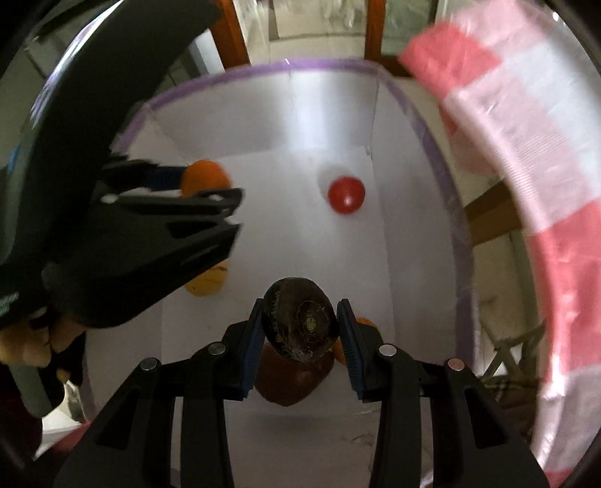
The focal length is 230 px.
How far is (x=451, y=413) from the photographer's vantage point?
0.045 meters

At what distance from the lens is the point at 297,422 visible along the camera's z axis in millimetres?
168

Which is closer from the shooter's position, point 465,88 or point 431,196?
point 465,88

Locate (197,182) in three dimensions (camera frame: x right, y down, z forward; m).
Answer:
(-0.071, -0.046, 0.142)

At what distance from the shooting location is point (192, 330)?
209mm

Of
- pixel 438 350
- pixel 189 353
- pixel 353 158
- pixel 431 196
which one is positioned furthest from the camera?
pixel 353 158

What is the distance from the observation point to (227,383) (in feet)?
0.212

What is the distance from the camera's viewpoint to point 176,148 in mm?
239

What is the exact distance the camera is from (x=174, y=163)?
9.52 inches

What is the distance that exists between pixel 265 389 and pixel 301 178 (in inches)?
8.27

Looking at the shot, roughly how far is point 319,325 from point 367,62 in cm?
21.6

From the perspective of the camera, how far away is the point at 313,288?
0.113m

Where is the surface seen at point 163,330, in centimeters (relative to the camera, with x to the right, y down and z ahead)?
(-15.2, 8.9, 21.1)

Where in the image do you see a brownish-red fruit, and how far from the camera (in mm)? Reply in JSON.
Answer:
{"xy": [297, 379], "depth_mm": 149}

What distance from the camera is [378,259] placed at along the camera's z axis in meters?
0.216

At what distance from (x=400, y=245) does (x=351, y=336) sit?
0.401ft

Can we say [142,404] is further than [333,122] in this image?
No

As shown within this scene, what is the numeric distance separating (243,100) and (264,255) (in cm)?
16.5
